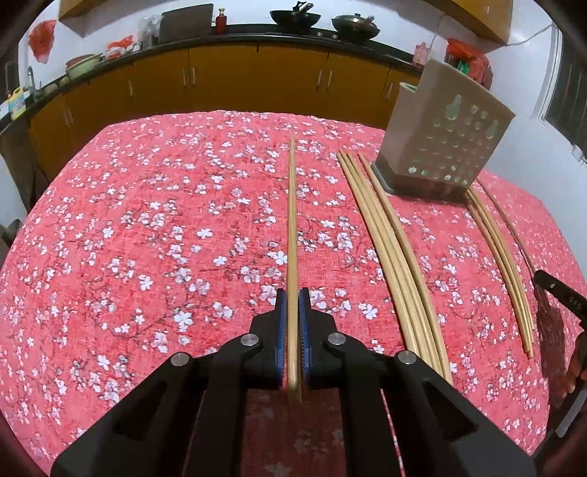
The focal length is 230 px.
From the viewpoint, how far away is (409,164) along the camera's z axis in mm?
189

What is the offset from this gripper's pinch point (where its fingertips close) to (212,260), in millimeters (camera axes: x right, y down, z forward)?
(-52, -20, 10)

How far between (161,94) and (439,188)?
1432 mm

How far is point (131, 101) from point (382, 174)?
1.520 metres

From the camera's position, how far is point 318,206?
0.185 m

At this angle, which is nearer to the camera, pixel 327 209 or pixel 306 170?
pixel 327 209

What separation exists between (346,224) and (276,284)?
0.076m

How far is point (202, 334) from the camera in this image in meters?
0.110

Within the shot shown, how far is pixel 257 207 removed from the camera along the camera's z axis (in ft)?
0.578

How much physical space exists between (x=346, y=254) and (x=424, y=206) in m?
0.122

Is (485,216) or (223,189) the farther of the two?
(485,216)

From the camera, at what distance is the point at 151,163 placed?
0.202m

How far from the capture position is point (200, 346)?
0.105 metres

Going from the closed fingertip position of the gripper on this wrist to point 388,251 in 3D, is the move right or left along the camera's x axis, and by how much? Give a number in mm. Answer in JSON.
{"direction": "right", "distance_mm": 72}

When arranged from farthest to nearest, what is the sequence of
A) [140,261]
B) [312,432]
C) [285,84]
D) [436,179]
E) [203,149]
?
[285,84], [203,149], [436,179], [140,261], [312,432]

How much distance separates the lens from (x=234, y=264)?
14.1cm

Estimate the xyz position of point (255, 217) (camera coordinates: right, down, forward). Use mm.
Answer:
(-29, -16, 170)

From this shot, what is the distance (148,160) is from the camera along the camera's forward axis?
206mm

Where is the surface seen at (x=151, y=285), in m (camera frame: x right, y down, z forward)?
(-0.090, 0.030, 0.122)

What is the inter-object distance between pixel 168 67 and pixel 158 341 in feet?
4.550

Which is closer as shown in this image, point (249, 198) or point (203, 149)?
point (249, 198)

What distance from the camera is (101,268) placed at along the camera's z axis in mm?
120

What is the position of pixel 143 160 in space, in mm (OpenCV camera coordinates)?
(-169, -88, 205)

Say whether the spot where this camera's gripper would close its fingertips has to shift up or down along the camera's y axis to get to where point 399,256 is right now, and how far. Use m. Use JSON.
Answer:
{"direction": "up", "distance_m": 0.021}

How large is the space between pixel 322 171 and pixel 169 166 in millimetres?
158

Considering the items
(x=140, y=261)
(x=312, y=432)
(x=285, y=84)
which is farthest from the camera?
(x=285, y=84)

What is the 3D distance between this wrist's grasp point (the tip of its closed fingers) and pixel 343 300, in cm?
3.2
